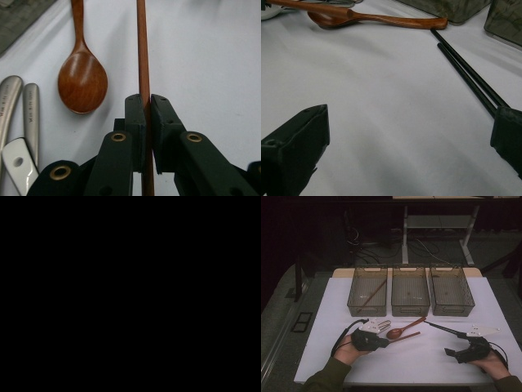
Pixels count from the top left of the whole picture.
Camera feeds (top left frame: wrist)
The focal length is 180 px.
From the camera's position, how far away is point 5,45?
0.167m

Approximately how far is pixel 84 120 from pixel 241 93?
6.23 inches

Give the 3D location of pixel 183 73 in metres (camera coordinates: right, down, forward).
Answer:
(0.056, -0.026, 0.185)

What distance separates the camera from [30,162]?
0.116m

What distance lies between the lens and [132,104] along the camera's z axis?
0.091 metres

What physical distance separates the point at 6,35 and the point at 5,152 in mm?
110

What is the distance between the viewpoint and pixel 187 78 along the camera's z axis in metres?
0.183

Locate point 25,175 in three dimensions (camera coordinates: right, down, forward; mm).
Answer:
(-67, 50, 112)

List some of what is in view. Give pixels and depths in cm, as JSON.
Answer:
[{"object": "chopstick", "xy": [142, 49], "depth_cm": 10.8}, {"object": "wooden spoon", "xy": [83, 82], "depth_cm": 14.8}]

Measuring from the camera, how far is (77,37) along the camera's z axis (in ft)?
0.582

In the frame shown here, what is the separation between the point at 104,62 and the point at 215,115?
0.119m

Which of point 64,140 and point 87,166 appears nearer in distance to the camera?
point 87,166

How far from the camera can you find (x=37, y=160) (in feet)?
0.421

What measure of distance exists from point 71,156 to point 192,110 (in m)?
0.113

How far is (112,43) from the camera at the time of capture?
19.3 centimetres

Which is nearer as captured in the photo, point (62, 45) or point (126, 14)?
point (62, 45)

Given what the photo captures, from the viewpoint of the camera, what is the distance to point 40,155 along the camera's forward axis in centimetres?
13.3

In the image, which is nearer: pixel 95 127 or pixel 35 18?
pixel 95 127
